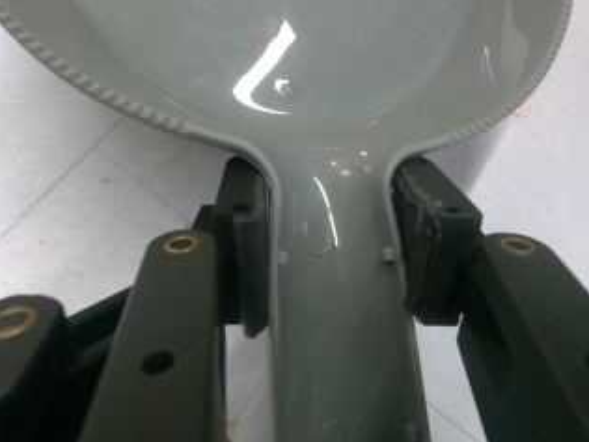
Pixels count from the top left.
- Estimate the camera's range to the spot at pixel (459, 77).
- Somewhere near 12.5 cm.
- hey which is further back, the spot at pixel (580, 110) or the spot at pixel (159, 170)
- The spot at pixel (580, 110) sits farther back.
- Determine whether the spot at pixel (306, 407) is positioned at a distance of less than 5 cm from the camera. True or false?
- False
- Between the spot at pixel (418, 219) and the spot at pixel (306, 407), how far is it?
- Roughly 4.4 cm in a straight line.
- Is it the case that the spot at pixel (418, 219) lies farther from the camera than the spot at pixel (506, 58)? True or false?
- False
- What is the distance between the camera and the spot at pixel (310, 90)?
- It's about 12.5 cm away.
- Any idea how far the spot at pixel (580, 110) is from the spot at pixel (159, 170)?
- Around 17.2 cm, point to point.
